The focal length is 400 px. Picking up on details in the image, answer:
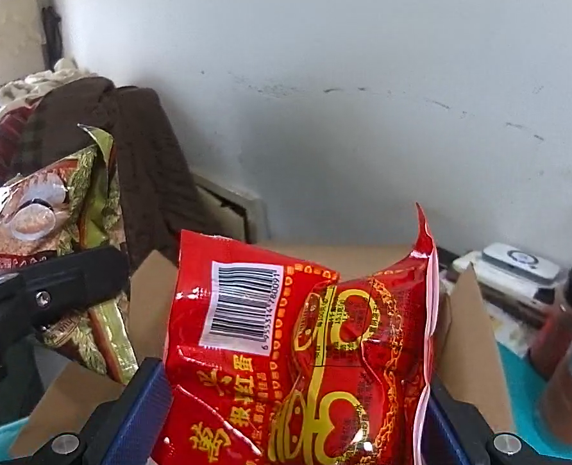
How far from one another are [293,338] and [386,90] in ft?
1.635

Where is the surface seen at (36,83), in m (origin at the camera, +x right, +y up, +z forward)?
(-1.380, 0.849, 1.766)

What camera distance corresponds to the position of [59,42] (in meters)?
2.191

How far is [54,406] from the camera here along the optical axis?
0.634 feet

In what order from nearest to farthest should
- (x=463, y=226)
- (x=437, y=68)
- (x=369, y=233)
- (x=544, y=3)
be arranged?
(x=544, y=3) → (x=437, y=68) → (x=463, y=226) → (x=369, y=233)

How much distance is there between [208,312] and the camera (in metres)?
0.109

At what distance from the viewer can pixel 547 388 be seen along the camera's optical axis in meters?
0.262

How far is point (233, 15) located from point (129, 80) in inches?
30.79

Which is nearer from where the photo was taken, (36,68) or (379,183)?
(379,183)

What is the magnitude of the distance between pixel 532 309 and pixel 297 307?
1.239ft

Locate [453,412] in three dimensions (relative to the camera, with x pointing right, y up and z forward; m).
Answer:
(0.039, -0.041, 0.079)

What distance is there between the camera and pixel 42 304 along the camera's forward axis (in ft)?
0.350

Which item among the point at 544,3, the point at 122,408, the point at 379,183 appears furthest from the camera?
the point at 379,183

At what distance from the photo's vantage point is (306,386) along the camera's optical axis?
0.094 metres

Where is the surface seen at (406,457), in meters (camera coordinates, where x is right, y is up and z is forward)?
(0.029, -0.052, 0.079)

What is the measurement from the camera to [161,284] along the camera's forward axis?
318 mm

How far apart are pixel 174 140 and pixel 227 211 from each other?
0.804 feet

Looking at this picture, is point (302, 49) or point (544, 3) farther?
point (302, 49)

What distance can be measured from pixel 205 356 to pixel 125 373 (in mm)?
47

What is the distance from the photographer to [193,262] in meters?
0.113

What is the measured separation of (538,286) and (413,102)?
0.287 metres

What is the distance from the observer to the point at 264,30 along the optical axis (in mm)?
673

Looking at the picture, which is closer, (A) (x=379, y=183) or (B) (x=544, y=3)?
(B) (x=544, y=3)
